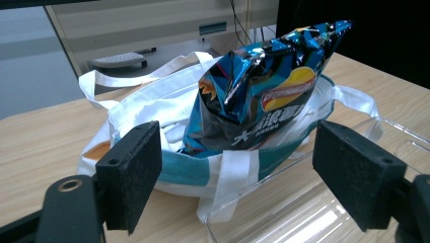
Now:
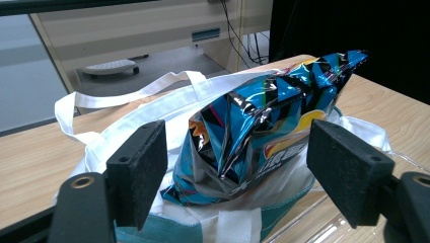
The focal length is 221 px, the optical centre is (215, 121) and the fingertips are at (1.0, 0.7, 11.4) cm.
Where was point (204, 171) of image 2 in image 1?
[211, 123]
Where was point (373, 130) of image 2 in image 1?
[362, 98]
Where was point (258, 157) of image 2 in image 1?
[256, 106]
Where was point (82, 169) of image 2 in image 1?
[105, 132]
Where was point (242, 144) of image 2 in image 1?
[241, 81]
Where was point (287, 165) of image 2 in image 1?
[284, 128]
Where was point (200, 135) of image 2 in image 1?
[208, 93]
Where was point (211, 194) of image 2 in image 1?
[217, 147]
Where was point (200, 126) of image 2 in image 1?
[208, 85]
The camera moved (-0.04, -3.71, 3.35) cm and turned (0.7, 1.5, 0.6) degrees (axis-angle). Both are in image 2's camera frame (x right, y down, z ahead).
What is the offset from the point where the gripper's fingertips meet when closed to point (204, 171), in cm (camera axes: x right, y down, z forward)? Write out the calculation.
Same point in image 1: (211, 123)
Lens distortion: small
Corrected for the turn = (211, 123) rotated by (-0.7, -1.5, -0.6) degrees = (205, 126)
Disparity in y = 126 − 171 = -45 px
Pixels from centre = 126 − 121 = 5 px
Depth = (focal length × move down − pixels from centre × move ahead) / disparity = (221 × (-3.71) − 5 × 3.35) / (-45) = (-819.91 − 16.75) / (-45) = -836.66 / (-45) = 18.6 cm
Right of the camera = (x − centre x) × depth / focal length = (204 − 215) × 18.6 / 221 = -0.9 cm
Down from the camera = (y − centre y) × depth / focal length = (171 − 121) × 18.6 / 221 = 4.2 cm
Offset = (right, down, depth) − fingertips = (-0.9, 4.2, 18.6) − (1.0, 0.7, 11.4) = (-1.9, 3.5, 7.2) cm
Would closing now pinch that exact spot? no
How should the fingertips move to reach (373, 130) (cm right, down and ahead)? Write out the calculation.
Same point in image 1: (362, 98)
Lens distortion: small
Corrected for the turn = (362, 98) rotated by (-0.7, -1.5, -0.6) degrees = (353, 100)
Disparity in y = 100 − 130 = -30 px
Pixels from centre = 100 − 121 = -21 px
Depth = (focal length × move down − pixels from centre × move ahead) / disparity = (221 × (-3.71) − (-21) × 3.35) / (-30) = (-819.91 − (-70.35)) / (-30) = -749.56 / (-30) = 25.0 cm
Right of the camera ≈ 18.1 cm
Down from the camera ≈ 1.0 cm
Offset = (right, down, depth) − fingertips = (18.1, 1.0, 25.0) − (1.0, 0.7, 11.4) = (17.1, 0.3, 13.6) cm
Would closing now pinch that exact spot? no
